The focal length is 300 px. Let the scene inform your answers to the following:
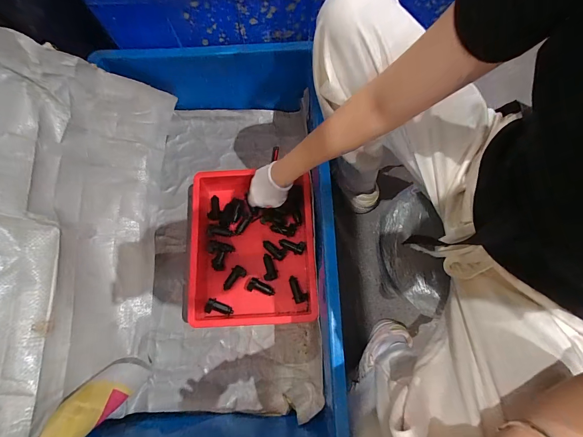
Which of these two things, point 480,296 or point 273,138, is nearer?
point 480,296

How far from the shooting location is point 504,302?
0.391 m

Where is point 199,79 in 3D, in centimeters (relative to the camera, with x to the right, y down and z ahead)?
(-22.2, -33.6, 73.4)

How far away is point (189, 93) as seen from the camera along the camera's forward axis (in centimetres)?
76.8

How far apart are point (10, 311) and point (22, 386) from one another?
11.1 centimetres

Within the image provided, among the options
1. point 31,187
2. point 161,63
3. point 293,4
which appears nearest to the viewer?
point 31,187

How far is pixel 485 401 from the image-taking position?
32.5 cm

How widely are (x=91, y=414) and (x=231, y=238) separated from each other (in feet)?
1.322

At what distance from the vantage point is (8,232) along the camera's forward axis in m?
0.468

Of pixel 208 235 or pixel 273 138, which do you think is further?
pixel 273 138

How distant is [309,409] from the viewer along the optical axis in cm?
58.4

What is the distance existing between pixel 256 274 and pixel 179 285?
19.0 centimetres

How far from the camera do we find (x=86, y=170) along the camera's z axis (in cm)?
57.7

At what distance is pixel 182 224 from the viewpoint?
0.764 metres

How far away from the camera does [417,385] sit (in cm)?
35.8

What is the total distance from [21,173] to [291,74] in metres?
0.570

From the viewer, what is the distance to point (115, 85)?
1.936 feet

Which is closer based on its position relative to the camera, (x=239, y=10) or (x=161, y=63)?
(x=239, y=10)

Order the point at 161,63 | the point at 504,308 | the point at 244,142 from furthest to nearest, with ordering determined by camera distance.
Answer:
the point at 244,142, the point at 161,63, the point at 504,308

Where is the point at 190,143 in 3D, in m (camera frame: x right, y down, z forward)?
(-0.278, -0.208, 0.838)

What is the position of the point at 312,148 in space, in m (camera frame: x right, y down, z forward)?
(0.034, -0.110, 0.479)

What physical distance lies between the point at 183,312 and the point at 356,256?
1.425 ft

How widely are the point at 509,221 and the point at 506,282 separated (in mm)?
79
